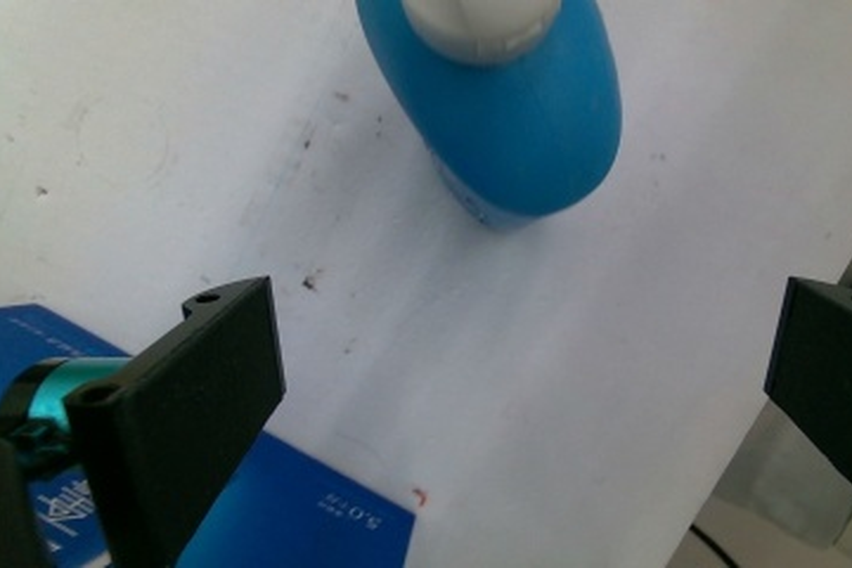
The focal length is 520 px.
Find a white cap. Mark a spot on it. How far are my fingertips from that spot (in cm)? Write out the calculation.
Where the fingertips would meet: at (524, 293), depth ≈ 11.2 cm
White cap: at (479, 31), depth ≈ 9.3 cm
Forward = object depth - fingertip depth = 9.3 - 11.2 = -1.9 cm
Right of the fingertips ≈ -1.0 cm
Down from the fingertips ≈ -4.8 cm
Straight-line distance = √(forward² + right² + down²) = √((-1.9)² + (-1.0)² + (-4.8)²) = 5.3 cm
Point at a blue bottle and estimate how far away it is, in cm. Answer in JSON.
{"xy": [517, 117], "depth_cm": 11.2}
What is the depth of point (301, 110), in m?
0.277
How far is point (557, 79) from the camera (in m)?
0.108
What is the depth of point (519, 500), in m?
0.295
